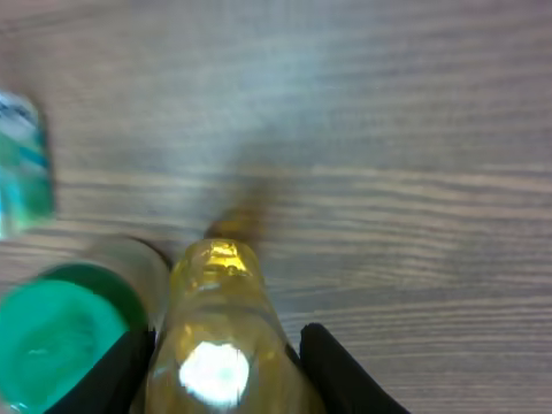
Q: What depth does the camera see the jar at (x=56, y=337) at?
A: 142 millimetres
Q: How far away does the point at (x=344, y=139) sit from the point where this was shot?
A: 223 millimetres
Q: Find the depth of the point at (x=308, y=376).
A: 84 millimetres
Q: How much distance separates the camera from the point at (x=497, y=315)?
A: 242 millimetres
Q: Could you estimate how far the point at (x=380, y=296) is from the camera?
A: 236 millimetres
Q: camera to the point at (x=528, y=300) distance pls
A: 242 millimetres
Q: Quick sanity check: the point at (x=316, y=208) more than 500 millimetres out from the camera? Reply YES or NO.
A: NO
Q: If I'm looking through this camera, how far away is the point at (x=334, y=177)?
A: 225 millimetres
